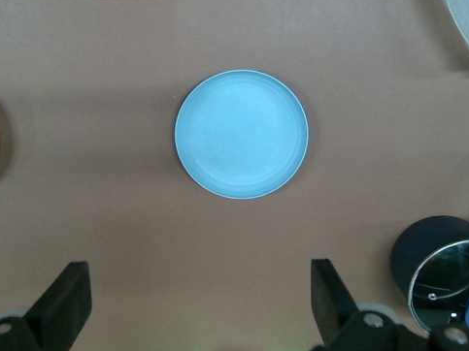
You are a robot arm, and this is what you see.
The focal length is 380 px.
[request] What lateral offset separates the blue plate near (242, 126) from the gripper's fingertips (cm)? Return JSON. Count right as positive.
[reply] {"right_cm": 4}
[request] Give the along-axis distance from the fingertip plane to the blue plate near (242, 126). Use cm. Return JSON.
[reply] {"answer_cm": 42}
